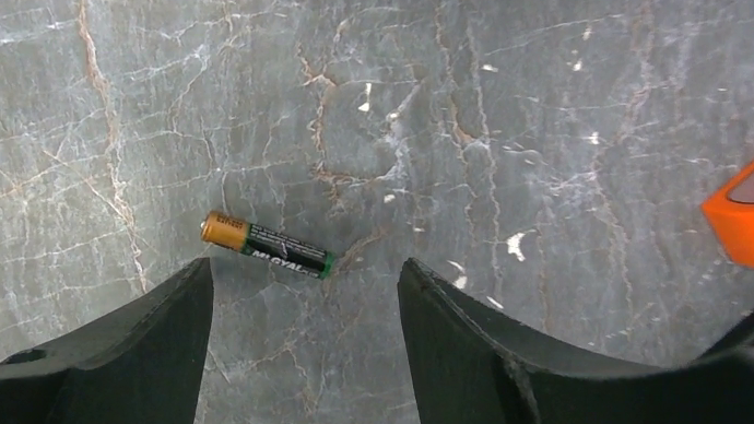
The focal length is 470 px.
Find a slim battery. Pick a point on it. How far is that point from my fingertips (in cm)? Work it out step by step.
Where the fingertips would meet: at (305, 265), depth ≈ 15.0 cm
Slim battery: at (249, 238), depth ≈ 14.9 cm
Forward = object depth − fingertip depth = 14.9 − 15.0 = -0.1 cm
Right of the fingertips ≈ -1.7 cm
Down from the fingertips ≈ -0.8 cm
Total distance = √(forward² + right² + down²) = √((-0.1)² + (-1.7)² + (-0.8)²) = 1.9 cm
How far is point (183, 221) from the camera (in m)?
0.15
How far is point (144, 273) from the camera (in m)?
0.15
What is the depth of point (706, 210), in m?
0.18
